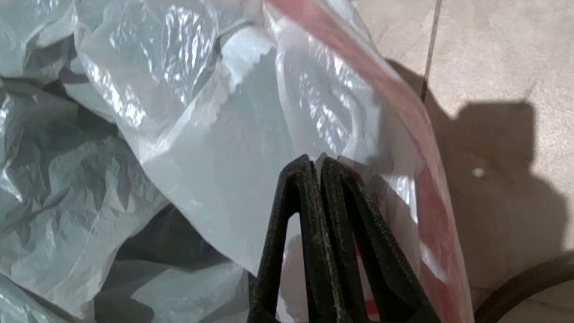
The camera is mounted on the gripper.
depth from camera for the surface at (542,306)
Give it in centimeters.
About 35.7 cm

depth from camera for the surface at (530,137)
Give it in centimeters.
About 35.8 cm

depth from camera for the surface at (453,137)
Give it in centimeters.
About 37.9 cm

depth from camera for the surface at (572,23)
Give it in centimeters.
About 34.5 cm

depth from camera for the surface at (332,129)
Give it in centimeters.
About 13.6 cm

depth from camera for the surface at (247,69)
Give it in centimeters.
About 14.7 cm

